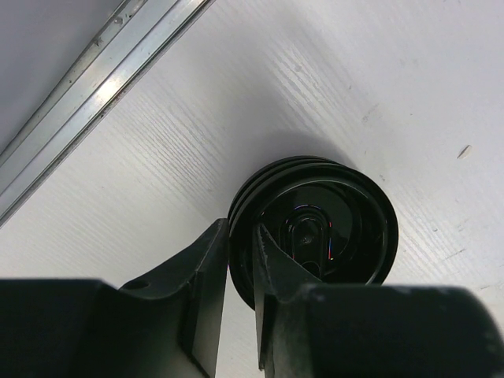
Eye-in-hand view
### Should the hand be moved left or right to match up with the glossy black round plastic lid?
right

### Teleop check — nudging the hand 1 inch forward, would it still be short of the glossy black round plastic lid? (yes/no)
no

